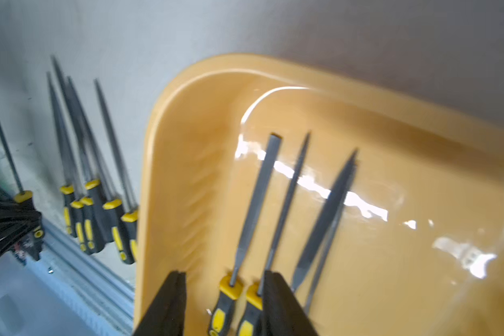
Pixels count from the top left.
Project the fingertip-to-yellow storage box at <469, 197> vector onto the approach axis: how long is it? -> Around 3.3cm.
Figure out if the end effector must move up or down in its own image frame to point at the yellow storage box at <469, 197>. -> Up.
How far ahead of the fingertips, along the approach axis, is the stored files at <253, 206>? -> Around 7.6cm.
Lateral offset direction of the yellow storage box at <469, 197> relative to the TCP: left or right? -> Right.
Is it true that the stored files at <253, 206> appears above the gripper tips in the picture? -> Yes.
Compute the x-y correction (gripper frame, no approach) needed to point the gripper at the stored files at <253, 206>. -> Right 1.8cm, then down 2.8cm.
